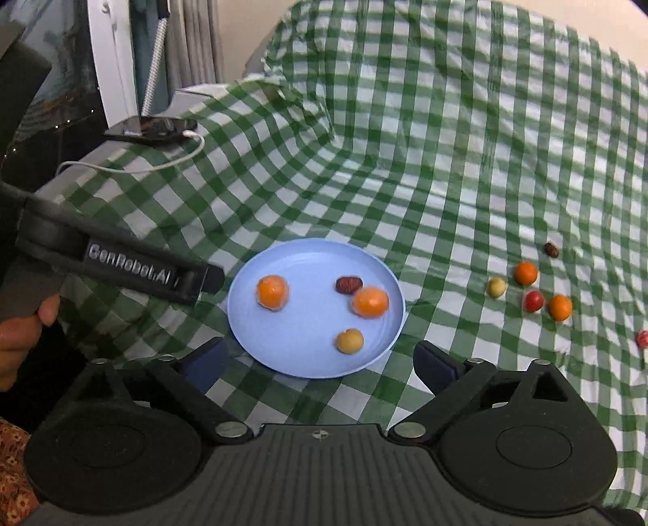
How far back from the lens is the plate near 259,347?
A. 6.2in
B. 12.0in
B
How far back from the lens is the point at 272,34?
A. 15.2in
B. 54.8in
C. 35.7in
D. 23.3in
D
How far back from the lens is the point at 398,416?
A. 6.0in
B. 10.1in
B
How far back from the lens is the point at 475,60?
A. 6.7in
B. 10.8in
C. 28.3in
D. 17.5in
D
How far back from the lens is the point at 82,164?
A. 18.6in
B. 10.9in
B
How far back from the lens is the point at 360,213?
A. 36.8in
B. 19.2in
B
